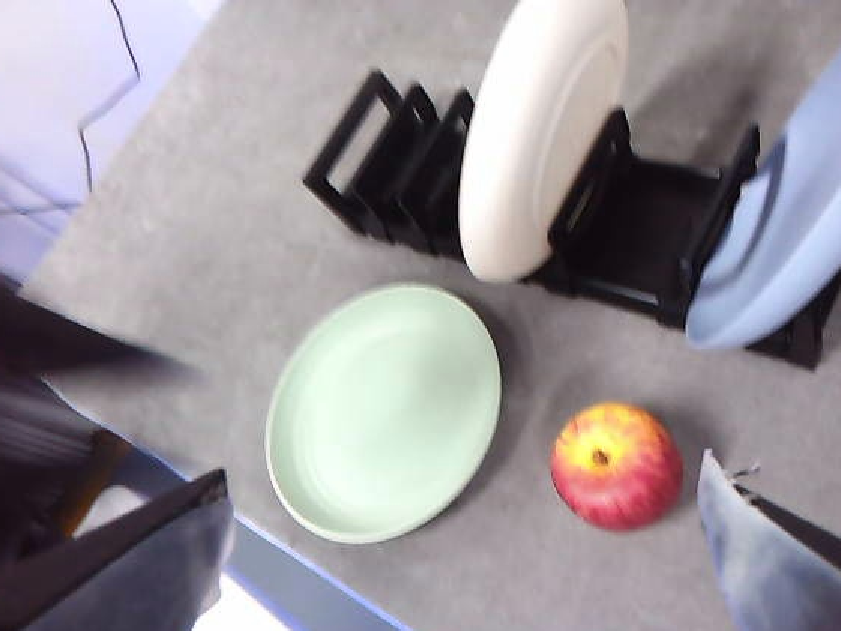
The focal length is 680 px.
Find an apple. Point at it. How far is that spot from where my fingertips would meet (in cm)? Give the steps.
Where the fingertips would meet: at (472, 489), depth ~ 13.4 cm
Apple: at (616, 458), depth ~ 37.0 cm
Forward = object depth - fingertip depth = 37.0 - 13.4 = 23.6 cm
Right of the fingertips ~ 7.8 cm
Down from the fingertips ~ 2.9 cm
Straight-line distance = sqrt(forward**2 + right**2 + down**2) = sqrt(23.6**2 + 7.8**2 + 2.9**2) = 25.0 cm
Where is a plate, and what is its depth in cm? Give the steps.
Position in the image: (382, 416)
Edge pixels: (301, 524), (465, 305)
Size in the image = sqrt((465 - 301)**2 + (524 - 305)**2) = 274 px
Physical size ~ 20.0 cm
Distance from the camera = focal length * physical size / size in the image = 680 * 20.0 / 274 = 49.6 cm
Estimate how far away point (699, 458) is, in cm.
41.3
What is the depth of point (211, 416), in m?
0.602
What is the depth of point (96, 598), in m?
0.088
